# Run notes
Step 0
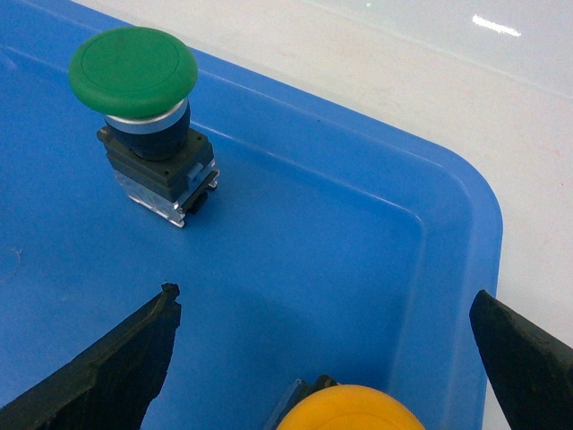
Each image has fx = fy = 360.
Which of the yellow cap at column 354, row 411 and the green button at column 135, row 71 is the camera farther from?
The green button.

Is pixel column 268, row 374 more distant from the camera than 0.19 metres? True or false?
False.

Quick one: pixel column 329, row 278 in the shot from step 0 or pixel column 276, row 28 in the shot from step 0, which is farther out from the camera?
Pixel column 276, row 28 in the shot from step 0.

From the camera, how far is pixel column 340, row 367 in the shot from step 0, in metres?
0.149 metres.

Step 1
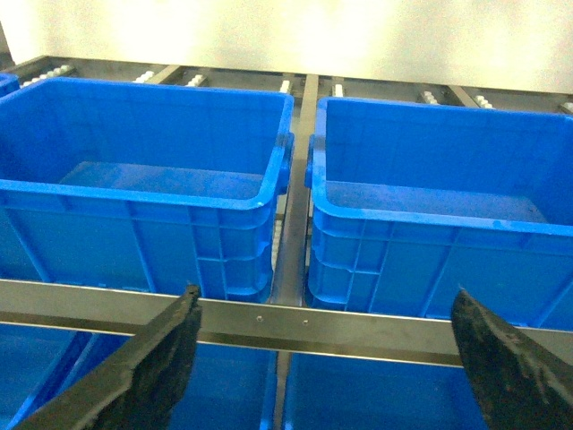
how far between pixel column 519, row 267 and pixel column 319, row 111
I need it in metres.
0.334 metres.

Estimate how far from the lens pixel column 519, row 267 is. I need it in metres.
0.369 metres.

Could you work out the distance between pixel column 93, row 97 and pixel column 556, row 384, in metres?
0.708 metres.

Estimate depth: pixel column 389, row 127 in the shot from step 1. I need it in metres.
0.602 metres.

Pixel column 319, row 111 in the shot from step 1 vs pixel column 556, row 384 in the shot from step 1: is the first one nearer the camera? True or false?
False.

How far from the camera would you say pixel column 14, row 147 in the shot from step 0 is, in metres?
0.180 metres.

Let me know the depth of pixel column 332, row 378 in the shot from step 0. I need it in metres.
0.146 metres.

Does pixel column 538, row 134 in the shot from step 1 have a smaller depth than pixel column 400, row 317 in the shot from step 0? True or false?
False.

